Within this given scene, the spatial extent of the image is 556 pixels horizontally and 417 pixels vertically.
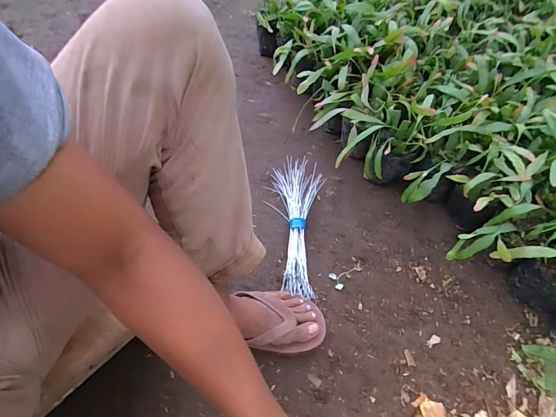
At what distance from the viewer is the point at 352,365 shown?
520mm

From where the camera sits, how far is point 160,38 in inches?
10.64

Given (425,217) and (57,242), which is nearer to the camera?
(57,242)

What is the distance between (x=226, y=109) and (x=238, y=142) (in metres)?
0.040

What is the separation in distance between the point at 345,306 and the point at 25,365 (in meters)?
0.448

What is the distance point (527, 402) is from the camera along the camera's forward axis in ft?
1.577

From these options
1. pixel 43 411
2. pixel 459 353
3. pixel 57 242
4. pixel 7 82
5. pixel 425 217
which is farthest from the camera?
pixel 425 217

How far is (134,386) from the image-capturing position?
49.4 centimetres

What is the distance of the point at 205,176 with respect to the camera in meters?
0.331

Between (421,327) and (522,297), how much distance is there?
194 millimetres

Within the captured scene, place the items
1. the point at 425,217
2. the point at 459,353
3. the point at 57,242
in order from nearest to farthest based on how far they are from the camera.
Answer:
the point at 57,242
the point at 459,353
the point at 425,217

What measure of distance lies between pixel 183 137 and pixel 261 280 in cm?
36.2

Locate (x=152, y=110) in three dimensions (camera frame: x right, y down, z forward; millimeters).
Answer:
(-104, -81, 274)

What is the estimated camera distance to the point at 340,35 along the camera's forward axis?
779mm

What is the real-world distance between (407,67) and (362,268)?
0.462 meters

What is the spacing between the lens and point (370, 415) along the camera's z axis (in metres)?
0.478

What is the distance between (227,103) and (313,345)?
1.284 ft

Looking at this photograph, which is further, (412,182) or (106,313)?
(412,182)

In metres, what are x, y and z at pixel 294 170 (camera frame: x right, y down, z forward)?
(0.036, -0.083, 0.699)

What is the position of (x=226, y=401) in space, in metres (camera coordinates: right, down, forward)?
(-0.042, 0.159, 0.260)

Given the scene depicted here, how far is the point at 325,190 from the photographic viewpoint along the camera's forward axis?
0.714 m

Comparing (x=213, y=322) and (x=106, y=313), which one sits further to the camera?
(x=106, y=313)

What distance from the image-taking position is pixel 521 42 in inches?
31.37
